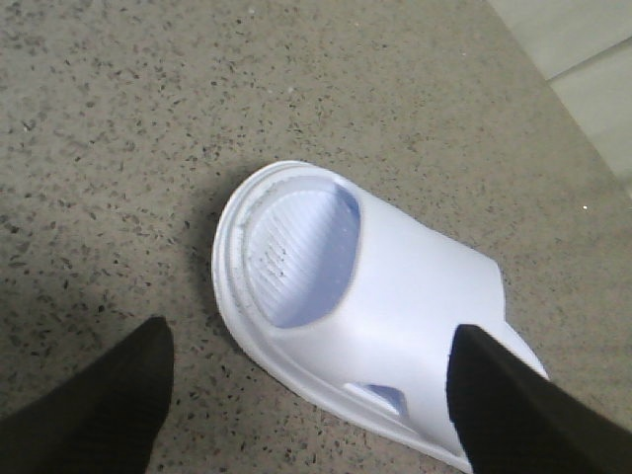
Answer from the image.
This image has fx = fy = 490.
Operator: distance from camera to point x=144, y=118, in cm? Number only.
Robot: 19.2
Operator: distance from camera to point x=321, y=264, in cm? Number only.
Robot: 20.4
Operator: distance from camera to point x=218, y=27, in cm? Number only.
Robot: 23.0
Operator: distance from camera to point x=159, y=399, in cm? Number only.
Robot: 10.3
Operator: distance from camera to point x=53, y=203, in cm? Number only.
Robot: 16.3
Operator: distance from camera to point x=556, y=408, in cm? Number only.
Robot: 8.0
